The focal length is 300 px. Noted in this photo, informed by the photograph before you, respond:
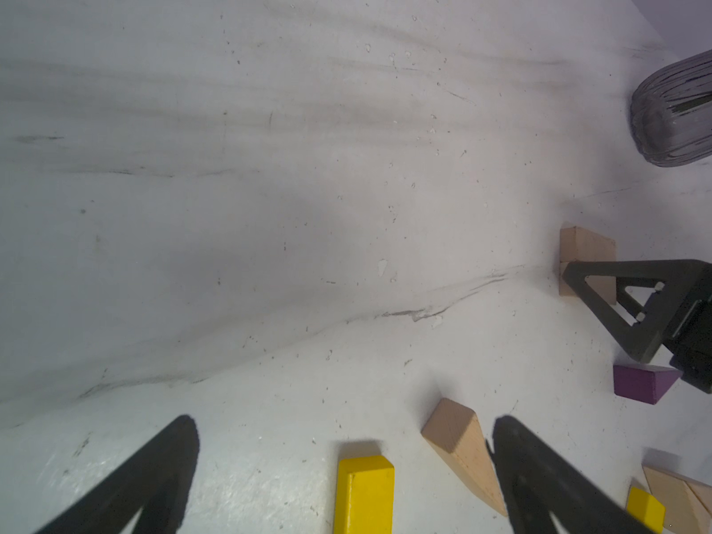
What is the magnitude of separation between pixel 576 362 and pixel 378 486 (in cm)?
20.8

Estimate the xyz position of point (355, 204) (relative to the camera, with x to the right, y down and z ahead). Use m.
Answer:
(-0.001, -0.037, 0.188)

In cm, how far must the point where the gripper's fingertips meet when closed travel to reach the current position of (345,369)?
8.1

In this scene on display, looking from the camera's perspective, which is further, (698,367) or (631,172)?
(631,172)

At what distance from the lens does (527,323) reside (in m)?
0.243

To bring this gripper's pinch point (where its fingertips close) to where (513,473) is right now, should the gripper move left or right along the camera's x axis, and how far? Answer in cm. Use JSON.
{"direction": "right", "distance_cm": 4.7}

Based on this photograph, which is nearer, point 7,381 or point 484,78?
point 7,381

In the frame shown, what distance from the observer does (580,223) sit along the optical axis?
28.4 cm

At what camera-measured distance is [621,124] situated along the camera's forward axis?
33.1cm

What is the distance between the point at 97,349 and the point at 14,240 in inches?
2.11

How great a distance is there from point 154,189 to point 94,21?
0.079 metres

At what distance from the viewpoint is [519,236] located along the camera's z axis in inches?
9.76

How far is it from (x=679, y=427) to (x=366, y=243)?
0.406 m

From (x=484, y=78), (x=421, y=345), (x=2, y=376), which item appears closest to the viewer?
(x=2, y=376)

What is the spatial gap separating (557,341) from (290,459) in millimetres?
229

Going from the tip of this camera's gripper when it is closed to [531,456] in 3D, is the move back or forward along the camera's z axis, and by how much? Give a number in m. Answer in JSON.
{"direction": "back", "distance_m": 0.017}

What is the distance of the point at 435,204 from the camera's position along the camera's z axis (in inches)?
8.44

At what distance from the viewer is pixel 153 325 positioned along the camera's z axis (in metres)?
0.139

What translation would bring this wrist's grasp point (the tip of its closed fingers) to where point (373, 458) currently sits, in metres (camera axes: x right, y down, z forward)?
(0.012, 0.056, 0.081)

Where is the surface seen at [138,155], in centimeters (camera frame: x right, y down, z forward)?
(-10.5, -5.0, 14.2)

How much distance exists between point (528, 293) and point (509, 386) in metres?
0.071

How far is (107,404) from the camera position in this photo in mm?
130

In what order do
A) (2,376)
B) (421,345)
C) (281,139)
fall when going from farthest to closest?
(421,345) → (281,139) → (2,376)

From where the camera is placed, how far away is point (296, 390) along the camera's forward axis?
164 millimetres

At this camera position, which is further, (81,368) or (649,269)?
(649,269)

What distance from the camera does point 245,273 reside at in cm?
15.8

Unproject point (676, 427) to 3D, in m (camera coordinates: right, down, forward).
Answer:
(0.340, 0.159, 0.327)
